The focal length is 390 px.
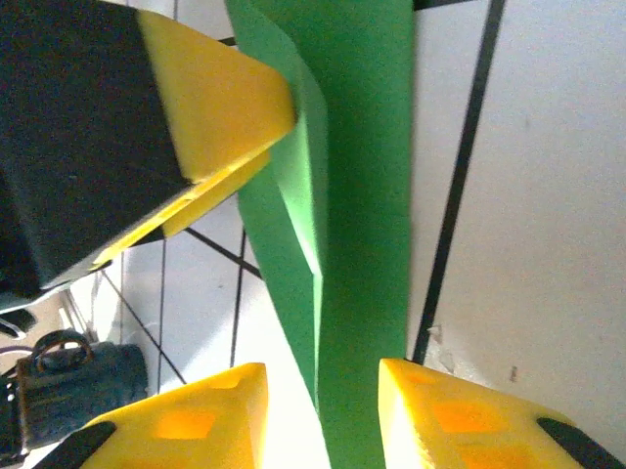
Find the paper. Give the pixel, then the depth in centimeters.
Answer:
[362,195], 12.2 centimeters

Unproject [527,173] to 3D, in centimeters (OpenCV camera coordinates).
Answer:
(4.8, -1.5, 8.6)

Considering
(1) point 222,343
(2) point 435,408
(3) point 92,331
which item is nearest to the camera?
(2) point 435,408

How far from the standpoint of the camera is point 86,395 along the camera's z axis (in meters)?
0.279

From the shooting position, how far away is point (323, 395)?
134mm

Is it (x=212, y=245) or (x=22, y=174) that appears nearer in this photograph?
(x=22, y=174)

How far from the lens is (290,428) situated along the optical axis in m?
0.161

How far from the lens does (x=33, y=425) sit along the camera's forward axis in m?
0.263

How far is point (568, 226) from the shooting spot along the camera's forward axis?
8.0cm

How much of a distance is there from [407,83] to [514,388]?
0.083 metres

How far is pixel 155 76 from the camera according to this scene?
0.075 m

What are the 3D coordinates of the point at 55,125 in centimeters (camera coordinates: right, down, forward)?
(-4.8, -2.1, 7.2)

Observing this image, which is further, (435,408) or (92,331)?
(92,331)

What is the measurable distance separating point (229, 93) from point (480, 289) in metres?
0.076

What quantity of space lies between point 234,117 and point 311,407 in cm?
11.4

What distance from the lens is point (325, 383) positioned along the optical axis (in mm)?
134

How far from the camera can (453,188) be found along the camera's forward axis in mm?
100

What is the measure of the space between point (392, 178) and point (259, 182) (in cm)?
7.0
